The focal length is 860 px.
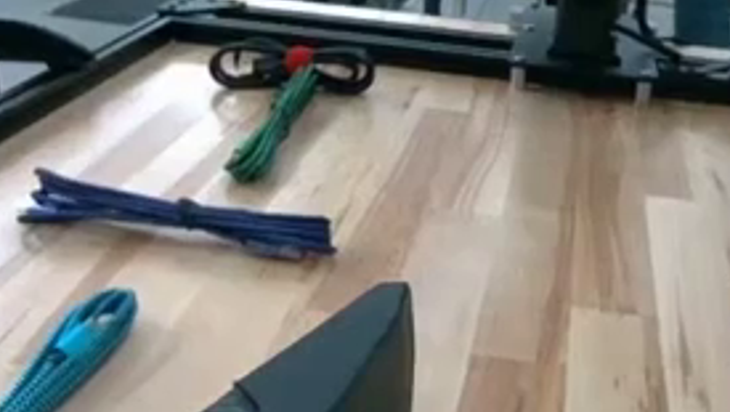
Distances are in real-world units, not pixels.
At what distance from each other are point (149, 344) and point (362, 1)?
1.747 m

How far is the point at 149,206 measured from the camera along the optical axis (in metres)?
0.481

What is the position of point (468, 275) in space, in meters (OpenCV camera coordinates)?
(0.055, 0.036, 0.448)

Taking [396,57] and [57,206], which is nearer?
[57,206]

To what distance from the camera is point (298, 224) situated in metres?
0.464

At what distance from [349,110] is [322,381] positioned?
584mm

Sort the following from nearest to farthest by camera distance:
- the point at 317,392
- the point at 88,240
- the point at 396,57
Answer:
the point at 317,392 → the point at 88,240 → the point at 396,57

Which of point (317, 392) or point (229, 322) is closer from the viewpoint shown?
point (317, 392)

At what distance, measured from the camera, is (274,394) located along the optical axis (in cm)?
7.7

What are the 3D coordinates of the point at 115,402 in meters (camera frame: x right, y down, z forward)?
(-0.095, 0.077, 0.362)

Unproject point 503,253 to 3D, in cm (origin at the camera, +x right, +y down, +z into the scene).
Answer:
(7.7, 2.6, 46.8)

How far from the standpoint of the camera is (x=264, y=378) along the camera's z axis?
0.266 feet

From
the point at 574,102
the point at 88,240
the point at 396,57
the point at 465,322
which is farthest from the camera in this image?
the point at 396,57

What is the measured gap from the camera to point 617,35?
0.730 meters

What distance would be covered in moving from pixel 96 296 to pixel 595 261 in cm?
24.8

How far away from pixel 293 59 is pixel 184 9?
0.171 m

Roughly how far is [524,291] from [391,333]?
352 mm

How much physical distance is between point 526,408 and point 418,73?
0.432m

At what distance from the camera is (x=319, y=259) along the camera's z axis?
46.2cm

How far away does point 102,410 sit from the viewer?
358 millimetres

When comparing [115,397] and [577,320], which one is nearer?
[115,397]

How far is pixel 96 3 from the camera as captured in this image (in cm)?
379.3

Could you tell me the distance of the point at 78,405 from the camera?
36.1 cm
